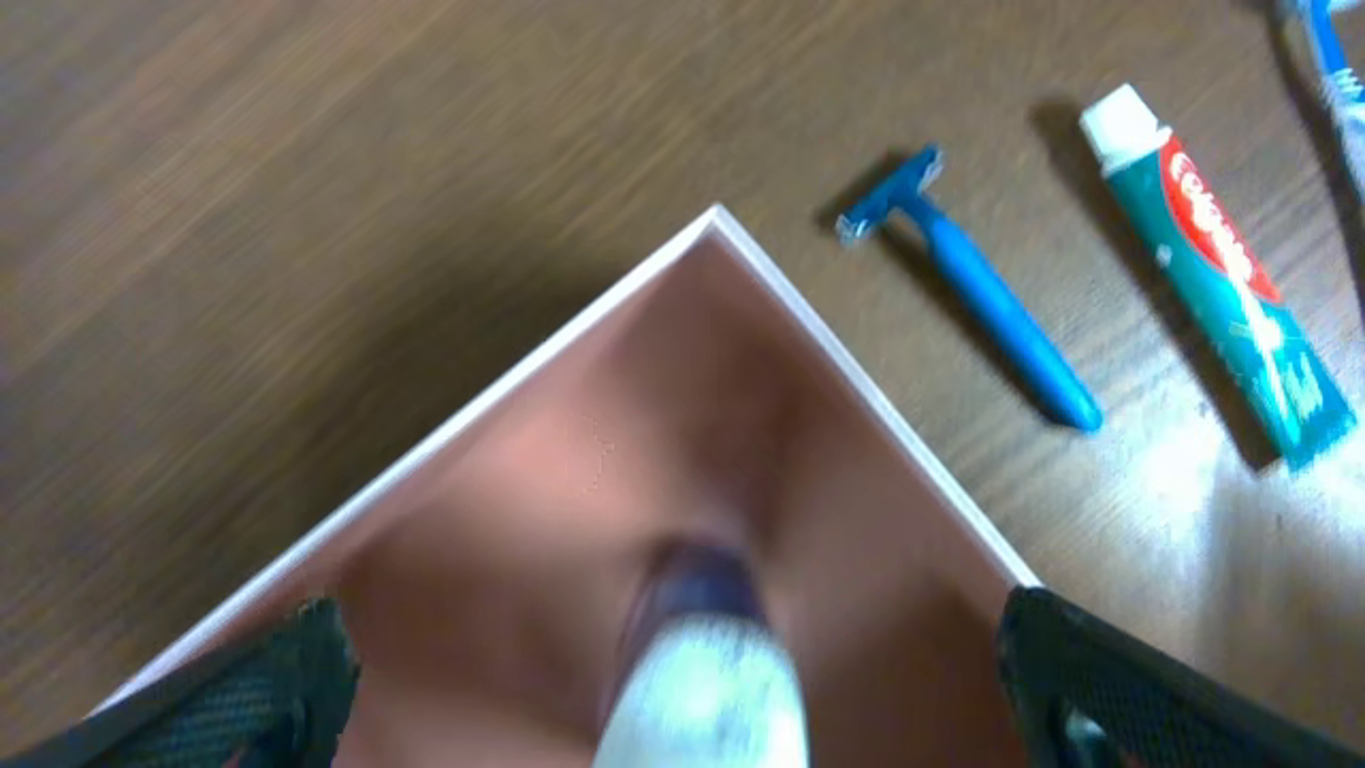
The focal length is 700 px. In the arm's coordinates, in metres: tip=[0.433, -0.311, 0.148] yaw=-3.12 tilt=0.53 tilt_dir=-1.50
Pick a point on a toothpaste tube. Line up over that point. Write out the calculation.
Toothpaste tube: at (1229, 295)
Where the gripper would land: (694, 512)
Gap right in the image ≈ 0.180 m
Gap up in the image ≈ 0.074 m
Image right, in the arm's axes = (cos(yaw), sin(yaw)) = (cos(-3.12), sin(-3.12)) = (-1.000, -0.022)
Image up, in the arm's axes = (-sin(yaw), cos(yaw)) = (0.022, -1.000)
Move = gap right × image right + gap up × image up = 0.180 × (-1.000, -0.022) + 0.074 × (0.022, -1.000) = (-0.178, -0.078) m
New position = tip + move = (0.433, -0.311) + (-0.178, -0.078) = (0.255, -0.389) m
Distance to move = √((-0.178)² + (-0.078)²) = 0.194 m
Already lined up (within 0.02 m)? 0.194 ≥ 0.02, so no
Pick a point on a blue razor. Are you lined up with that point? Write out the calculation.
Blue razor: at (898, 195)
Where the gripper would land: (694, 512)
Gap right in the image ≈ 0.070 m
Gap up in the image ≈ 0.111 m
Image right, in the arm's axes = (cos(yaw), sin(yaw)) = (cos(-3.12), sin(-3.12)) = (-1.000, -0.022)
Image up, in the arm's axes = (-sin(yaw), cos(yaw)) = (0.022, -1.000)
Move = gap right × image right + gap up × image up = 0.070 × (-1.000, -0.022) + 0.111 × (0.022, -1.000) = (-0.068, -0.113) m
New position = tip + move = (0.433, -0.311) + (-0.068, -0.113) = (0.365, -0.424) m
Distance to move = √((-0.068)² + (-0.113)²) = 0.132 m
Lined up (within 0.02 m)? 0.132 ≥ 0.02, so no
